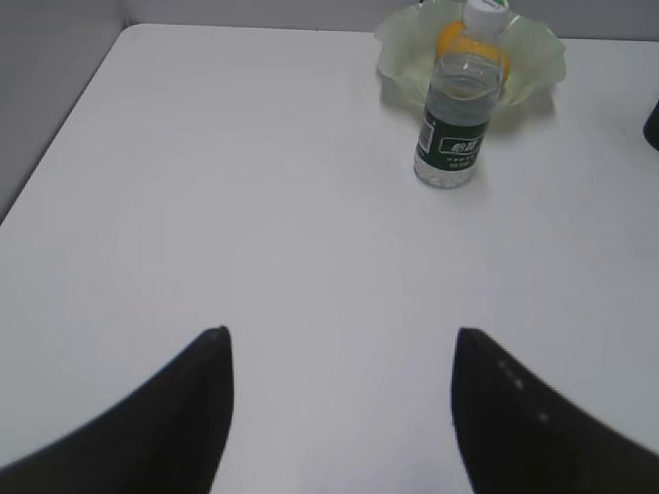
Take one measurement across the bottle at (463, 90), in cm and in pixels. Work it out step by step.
Actual size: about 5.6 cm
Edges: (431, 82), (496, 100)
Apparent size = sqrt((496 - 431)^2 + (100 - 82)^2) = 67 px
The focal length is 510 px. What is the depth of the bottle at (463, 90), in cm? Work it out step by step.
Distance = focal length * actual size / apparent size = 510 * 5.6 / 67 = 42.6 cm
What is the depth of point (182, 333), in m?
0.383
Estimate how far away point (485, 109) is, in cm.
42.9
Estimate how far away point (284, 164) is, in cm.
51.1
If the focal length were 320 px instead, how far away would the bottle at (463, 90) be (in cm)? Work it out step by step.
Distance = focal length * actual size / apparent size = 320 * 5.6 / 67 = 26.7 cm
